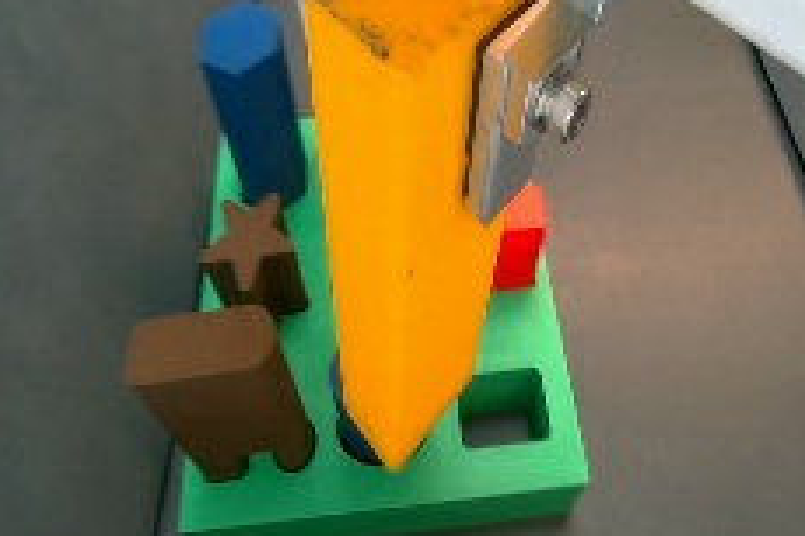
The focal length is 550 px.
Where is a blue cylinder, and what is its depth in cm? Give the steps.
Position in the image: (243, 61)
Edges: (218, 113), (293, 98)
Size in pixels = sqrt((293 - 218)^2 + (113 - 98)^2) = 76 px
True size ≈ 4.6 cm
Depth = focal length * true size / size in pixels = 550 * 4.6 / 76 = 33.3 cm
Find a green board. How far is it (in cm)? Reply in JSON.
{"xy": [512, 450], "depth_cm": 31.3}
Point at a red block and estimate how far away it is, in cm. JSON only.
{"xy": [526, 222], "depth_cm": 31.8}
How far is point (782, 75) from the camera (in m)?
0.490
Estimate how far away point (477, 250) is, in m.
0.180
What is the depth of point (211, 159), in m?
0.467
